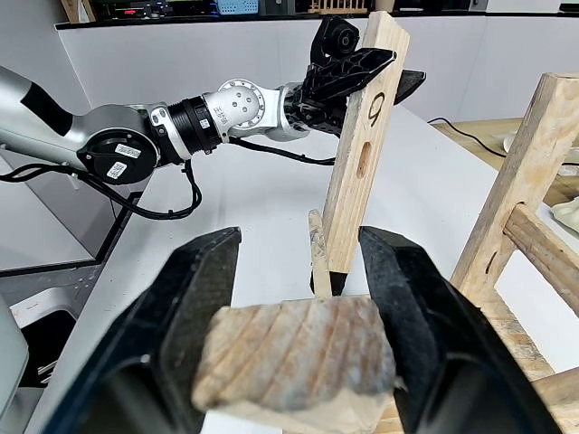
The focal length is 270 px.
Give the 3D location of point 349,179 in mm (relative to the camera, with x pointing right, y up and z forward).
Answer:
(46, 40, 229)

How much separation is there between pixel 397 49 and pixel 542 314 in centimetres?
32.9

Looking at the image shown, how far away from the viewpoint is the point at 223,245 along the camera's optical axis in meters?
0.082

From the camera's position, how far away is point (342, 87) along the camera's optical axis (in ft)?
0.730

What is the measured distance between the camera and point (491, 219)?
20.8 cm

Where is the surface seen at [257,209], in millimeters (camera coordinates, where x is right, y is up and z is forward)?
(-67, 32, 498)

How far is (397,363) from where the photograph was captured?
6.4cm

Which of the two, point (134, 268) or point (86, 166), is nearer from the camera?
point (86, 166)

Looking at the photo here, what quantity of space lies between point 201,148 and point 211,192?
23.4cm

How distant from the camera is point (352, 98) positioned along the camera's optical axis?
0.222 m

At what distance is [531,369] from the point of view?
9.29 inches

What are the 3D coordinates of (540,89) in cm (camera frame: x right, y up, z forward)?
(14.7, 8.2, 16.1)

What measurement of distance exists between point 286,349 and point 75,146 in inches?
12.20

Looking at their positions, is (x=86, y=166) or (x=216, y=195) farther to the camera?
(x=216, y=195)

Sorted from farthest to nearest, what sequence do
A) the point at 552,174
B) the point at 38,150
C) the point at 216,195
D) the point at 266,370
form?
1. the point at 216,195
2. the point at 38,150
3. the point at 552,174
4. the point at 266,370

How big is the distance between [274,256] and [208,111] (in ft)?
0.684

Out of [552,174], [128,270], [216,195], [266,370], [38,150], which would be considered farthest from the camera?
[216,195]

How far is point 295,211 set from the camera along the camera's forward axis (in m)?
0.492

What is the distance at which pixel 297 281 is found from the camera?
0.363 m

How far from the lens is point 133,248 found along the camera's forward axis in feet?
1.397

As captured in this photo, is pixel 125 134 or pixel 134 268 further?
pixel 134 268

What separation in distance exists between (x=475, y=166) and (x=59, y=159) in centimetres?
71.1
